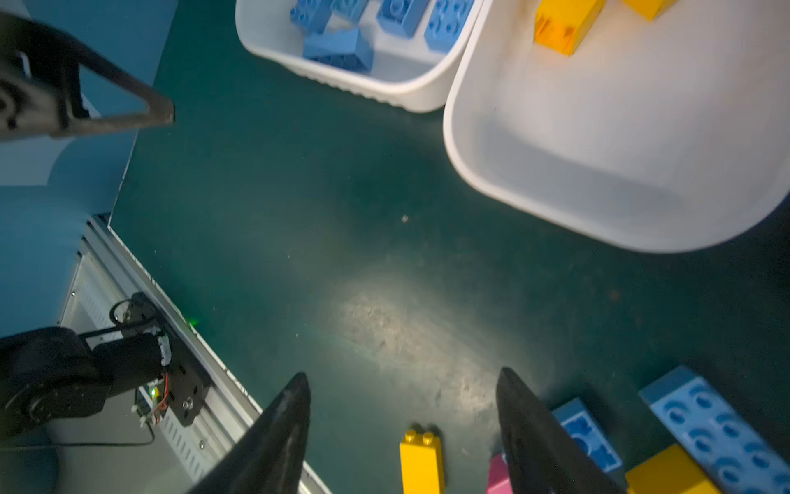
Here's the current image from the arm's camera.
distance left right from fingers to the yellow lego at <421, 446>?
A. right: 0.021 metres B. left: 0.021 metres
A
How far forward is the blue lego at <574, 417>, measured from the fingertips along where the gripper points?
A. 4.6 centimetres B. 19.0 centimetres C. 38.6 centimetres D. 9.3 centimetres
A
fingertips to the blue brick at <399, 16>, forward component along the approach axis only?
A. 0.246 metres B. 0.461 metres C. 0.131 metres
A
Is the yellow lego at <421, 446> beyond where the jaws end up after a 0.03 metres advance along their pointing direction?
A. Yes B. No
A
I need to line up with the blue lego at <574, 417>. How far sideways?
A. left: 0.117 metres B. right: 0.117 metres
B
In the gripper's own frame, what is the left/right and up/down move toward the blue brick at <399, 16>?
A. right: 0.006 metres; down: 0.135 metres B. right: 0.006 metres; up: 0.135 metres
B
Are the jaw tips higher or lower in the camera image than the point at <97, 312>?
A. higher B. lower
B
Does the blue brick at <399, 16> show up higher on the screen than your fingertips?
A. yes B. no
A
